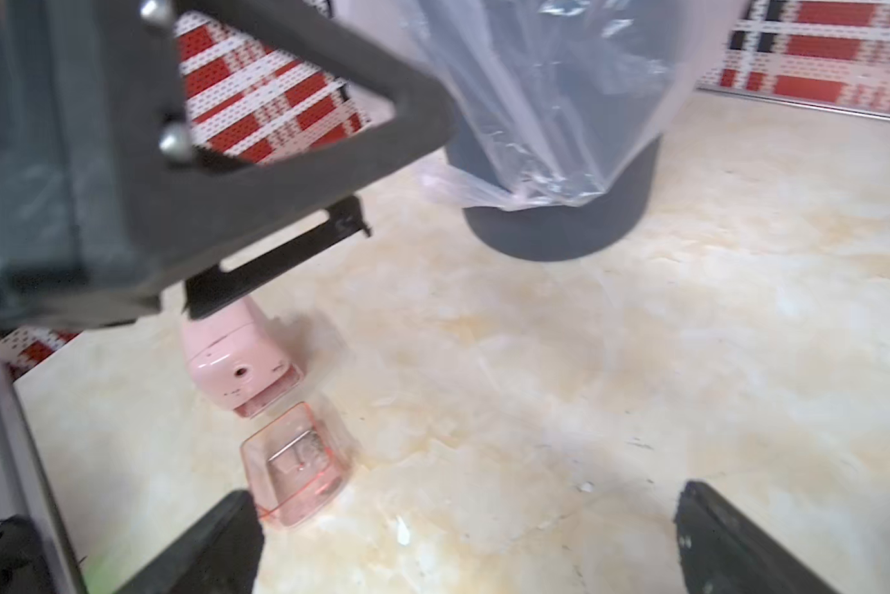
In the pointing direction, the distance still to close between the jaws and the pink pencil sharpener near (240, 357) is 18.4 centimeters.
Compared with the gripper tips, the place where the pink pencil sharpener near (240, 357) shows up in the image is higher.
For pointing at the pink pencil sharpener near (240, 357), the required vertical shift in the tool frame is down.
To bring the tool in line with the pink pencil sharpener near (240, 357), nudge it left.
